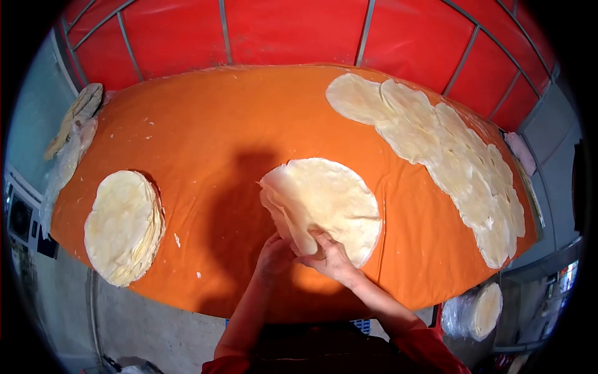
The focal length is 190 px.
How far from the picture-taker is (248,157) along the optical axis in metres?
0.617

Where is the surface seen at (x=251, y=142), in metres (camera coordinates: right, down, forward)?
(-0.155, -0.161, 0.645)

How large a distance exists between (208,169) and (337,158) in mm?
433

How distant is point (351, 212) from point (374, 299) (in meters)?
0.282

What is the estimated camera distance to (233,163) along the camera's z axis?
60.1 centimetres

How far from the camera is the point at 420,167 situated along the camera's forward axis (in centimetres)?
65.1

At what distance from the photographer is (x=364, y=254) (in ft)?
1.596

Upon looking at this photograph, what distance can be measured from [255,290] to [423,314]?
1624 mm

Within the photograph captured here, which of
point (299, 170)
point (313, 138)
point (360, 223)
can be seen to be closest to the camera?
point (360, 223)

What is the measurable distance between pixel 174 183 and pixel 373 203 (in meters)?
0.650

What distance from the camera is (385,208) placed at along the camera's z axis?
0.562m

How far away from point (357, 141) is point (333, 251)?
465 millimetres

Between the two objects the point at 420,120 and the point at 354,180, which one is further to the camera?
the point at 420,120

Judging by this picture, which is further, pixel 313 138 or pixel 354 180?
pixel 313 138

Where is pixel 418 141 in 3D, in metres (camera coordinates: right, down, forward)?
(0.557, -0.215, 0.724)

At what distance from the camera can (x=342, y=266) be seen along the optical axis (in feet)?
1.142

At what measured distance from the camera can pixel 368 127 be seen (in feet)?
2.344

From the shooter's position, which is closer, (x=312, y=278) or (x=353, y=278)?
(x=353, y=278)

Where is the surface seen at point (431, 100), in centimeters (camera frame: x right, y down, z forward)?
(91.9, -59.3, 95.6)

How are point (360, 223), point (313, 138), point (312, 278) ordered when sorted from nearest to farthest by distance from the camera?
1. point (312, 278)
2. point (360, 223)
3. point (313, 138)

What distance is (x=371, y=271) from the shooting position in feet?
1.518

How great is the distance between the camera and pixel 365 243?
1.645ft

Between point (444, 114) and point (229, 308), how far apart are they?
146.5 centimetres
